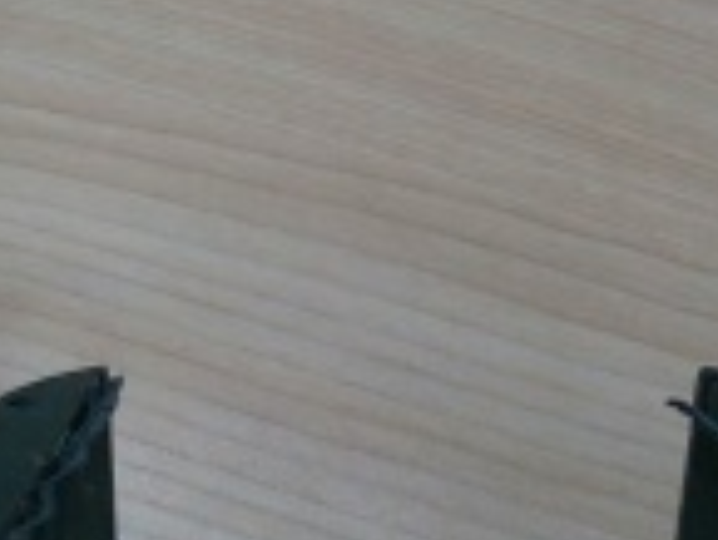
- Which lies at a shorter distance from the camera: the point at <368, 398> or the point at <685, 156>?
- The point at <368, 398>
- how much further back is the point at <200, 195> compared to the point at <180, 408>
- 2.8 cm
- Is the point at <250, 61> less than 50 cm away from where the picture was taken?
- Yes
- How far away does the point at <532, 319> sit from the point where this was shot?
- 17.8 cm
- How far back from the lens is the point at <160, 180>?
- 19.5 cm
